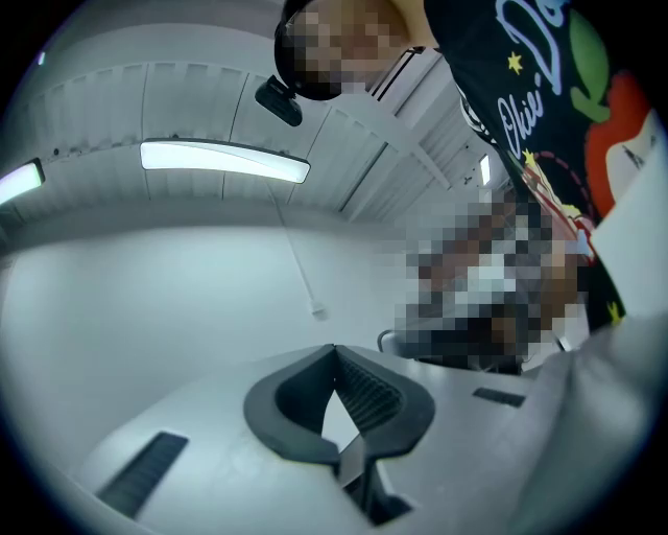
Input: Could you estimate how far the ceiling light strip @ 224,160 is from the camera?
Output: 2.6 feet
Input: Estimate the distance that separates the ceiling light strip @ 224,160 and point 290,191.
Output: 3.0 feet
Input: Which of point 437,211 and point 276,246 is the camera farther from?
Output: Point 437,211
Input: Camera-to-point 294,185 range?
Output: 5.3 feet
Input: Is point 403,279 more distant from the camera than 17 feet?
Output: No
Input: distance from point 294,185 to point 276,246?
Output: 2.5 feet
